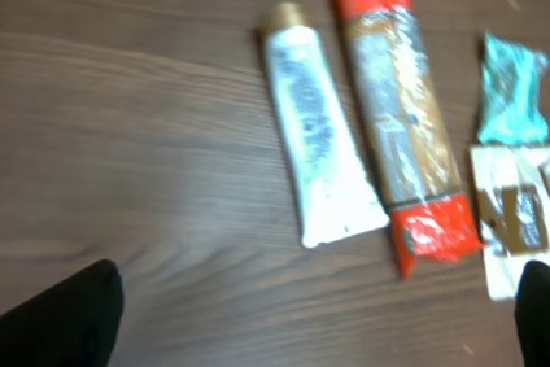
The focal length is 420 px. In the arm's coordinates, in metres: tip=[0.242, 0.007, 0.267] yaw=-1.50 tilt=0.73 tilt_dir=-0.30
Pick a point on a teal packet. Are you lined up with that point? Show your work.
Teal packet: pixel (514, 64)
Where the gripper would land if lowered straight down: (208, 241)
Error right in the picture ≈ 0.307 m
Error up in the picture ≈ 0.187 m
Picture right, in the arm's axes = (cos(yaw), sin(yaw)) = (cos(-1.50), sin(-1.50)) = (0.071, -0.997)
Picture up, in the arm's axes = (-sin(yaw), cos(yaw)) = (0.997, 0.071)
Move = error right × picture right + error up × picture up = 0.307 × (0.071, -0.997) + 0.187 × (0.997, 0.071) = (0.208, -0.293) m
Goal = tip + move = (0.242, 0.007) + (0.208, -0.293) = (0.450, -0.286) m
Distance to move = √(0.208² + (-0.293)²) = 0.359 m
Lined up (within 0.02 m)? 0.359 ≥ 0.02, so no
